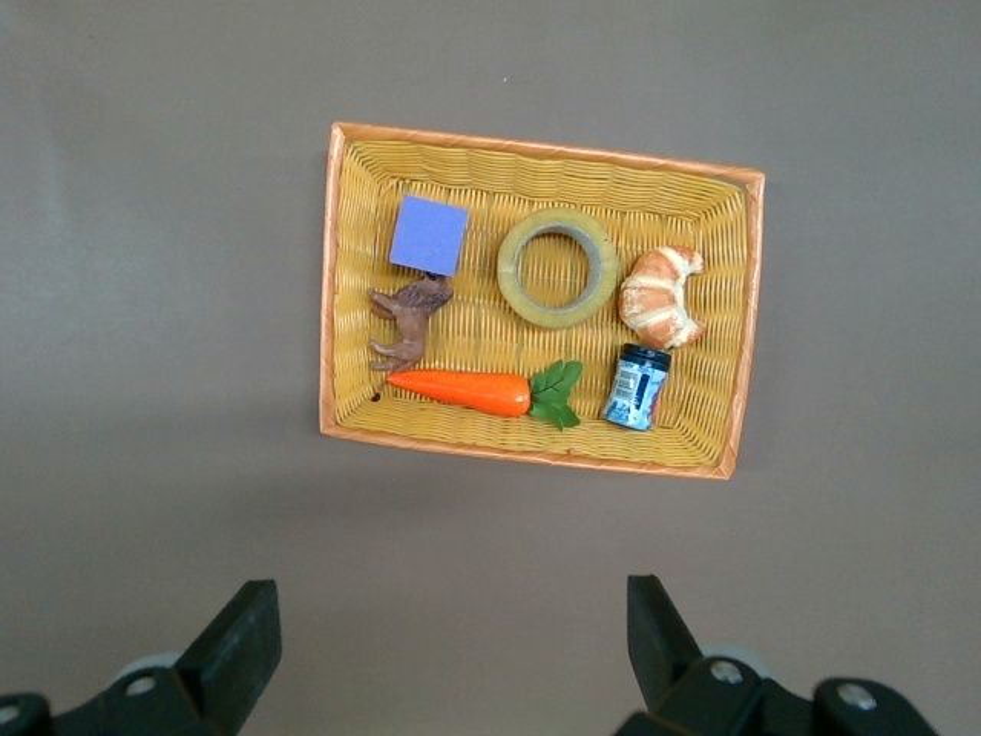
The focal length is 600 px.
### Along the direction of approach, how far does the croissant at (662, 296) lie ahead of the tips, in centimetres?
40.2 cm

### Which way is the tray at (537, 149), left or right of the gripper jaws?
Right

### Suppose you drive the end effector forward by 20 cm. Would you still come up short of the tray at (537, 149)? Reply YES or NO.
YES

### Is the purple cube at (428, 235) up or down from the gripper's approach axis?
Up

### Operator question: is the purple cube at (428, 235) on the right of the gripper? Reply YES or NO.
NO

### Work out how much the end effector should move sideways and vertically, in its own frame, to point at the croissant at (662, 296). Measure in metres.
Right: 0.173 m, up: 0.083 m

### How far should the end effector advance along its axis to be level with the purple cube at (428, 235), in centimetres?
38.3 cm

